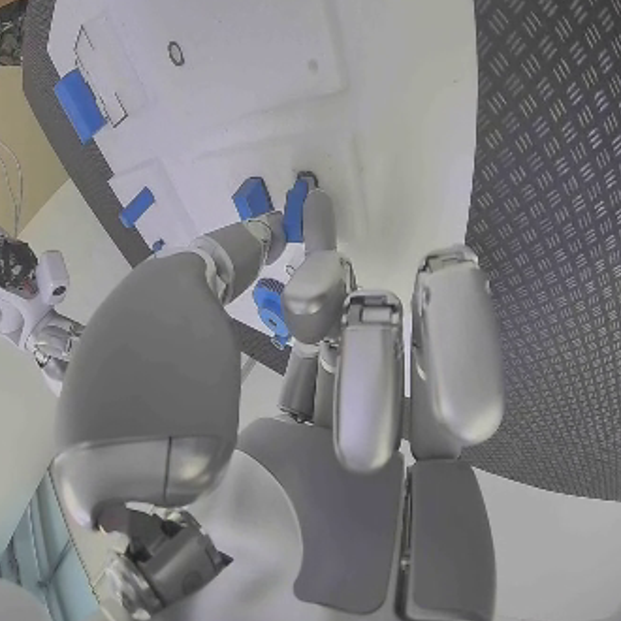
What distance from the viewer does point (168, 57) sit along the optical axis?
3.96 inches

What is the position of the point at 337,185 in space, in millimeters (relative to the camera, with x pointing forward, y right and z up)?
(119, 14, 48)

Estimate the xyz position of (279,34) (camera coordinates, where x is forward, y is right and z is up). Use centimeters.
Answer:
(7.6, -0.9, 8.5)

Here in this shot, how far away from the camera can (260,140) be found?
12.1cm

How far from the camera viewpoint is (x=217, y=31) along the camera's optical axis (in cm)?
8.1

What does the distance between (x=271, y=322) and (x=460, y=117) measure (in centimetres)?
20.4

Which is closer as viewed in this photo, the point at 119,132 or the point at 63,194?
the point at 119,132

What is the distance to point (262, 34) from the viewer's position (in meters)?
0.077

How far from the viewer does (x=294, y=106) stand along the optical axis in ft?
0.329

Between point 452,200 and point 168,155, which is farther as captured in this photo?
point 168,155

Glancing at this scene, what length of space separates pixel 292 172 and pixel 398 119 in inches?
2.32

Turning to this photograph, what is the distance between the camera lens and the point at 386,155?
10.0 centimetres

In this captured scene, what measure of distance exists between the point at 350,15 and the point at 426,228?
81 millimetres

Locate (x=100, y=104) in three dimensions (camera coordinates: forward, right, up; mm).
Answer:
(148, -186, 147)

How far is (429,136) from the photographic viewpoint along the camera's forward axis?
8.6 cm

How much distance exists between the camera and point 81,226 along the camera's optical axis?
1.031 meters

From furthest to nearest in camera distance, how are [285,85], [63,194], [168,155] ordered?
[63,194]
[168,155]
[285,85]

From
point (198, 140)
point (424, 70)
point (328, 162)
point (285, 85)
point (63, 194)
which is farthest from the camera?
point (63, 194)

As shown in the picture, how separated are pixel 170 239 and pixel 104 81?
0.522ft

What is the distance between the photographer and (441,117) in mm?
79

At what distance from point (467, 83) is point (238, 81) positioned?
0.098 m

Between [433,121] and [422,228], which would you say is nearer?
[433,121]

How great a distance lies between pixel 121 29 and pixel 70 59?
0.129m
